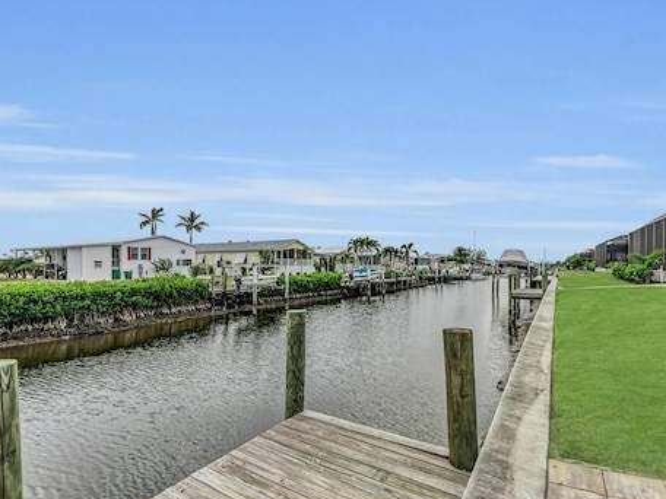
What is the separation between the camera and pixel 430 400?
34.1 feet

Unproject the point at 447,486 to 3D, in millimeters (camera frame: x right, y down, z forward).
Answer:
(1107, 2301, 3927)

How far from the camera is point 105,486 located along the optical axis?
6.74 meters

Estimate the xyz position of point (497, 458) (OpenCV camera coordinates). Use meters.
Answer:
(1.62, 2.08, 4.01)

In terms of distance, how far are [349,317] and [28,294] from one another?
17.4 m

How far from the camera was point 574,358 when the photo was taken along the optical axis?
828cm

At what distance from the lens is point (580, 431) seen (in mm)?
4731

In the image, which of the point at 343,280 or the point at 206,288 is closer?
the point at 206,288

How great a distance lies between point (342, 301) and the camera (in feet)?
127

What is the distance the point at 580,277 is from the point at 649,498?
42.7 meters

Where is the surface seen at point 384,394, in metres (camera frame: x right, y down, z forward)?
(1.40, 3.95, 11.07)

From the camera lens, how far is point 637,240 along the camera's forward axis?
1654 inches

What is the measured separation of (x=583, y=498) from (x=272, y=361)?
42.0 ft

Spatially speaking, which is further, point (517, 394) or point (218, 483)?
point (517, 394)

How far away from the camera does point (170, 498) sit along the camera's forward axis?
4089mm

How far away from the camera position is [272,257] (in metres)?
45.9

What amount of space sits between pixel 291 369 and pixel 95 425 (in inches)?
239

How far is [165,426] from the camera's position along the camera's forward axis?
9.12 meters

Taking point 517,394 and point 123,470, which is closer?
point 517,394

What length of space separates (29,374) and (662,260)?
1482 inches

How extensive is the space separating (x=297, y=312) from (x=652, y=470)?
4285 millimetres

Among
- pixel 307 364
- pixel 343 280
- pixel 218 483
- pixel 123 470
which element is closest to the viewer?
pixel 218 483

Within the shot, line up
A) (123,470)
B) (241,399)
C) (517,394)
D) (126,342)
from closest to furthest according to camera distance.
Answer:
(517,394), (123,470), (241,399), (126,342)
